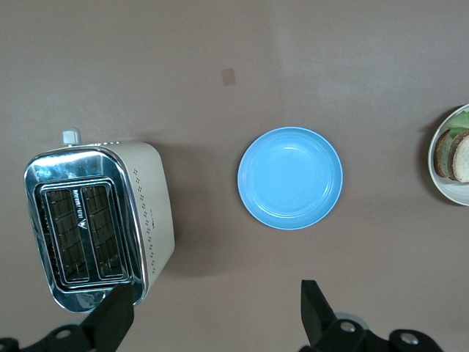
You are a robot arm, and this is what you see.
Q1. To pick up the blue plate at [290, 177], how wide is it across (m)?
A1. 0.201

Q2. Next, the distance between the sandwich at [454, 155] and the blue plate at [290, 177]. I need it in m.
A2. 0.291

